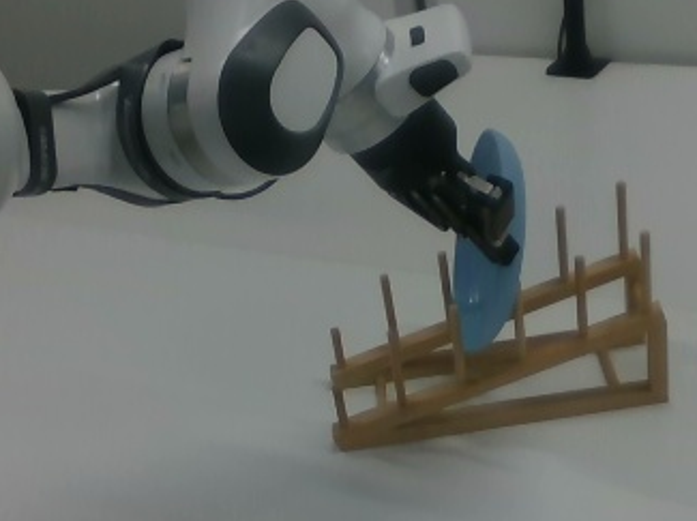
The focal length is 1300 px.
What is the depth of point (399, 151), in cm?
92.8
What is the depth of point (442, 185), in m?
0.968
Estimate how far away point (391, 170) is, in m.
0.939
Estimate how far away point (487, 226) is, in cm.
98.5
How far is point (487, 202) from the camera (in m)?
0.951
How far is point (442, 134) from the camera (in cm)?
94.2
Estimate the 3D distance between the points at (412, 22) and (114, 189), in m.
0.238
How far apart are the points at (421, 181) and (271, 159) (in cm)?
16.5
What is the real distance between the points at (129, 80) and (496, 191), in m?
0.275
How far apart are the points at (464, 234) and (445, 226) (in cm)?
1.9
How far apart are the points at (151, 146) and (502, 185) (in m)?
0.264
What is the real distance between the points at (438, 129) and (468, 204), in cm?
7.0
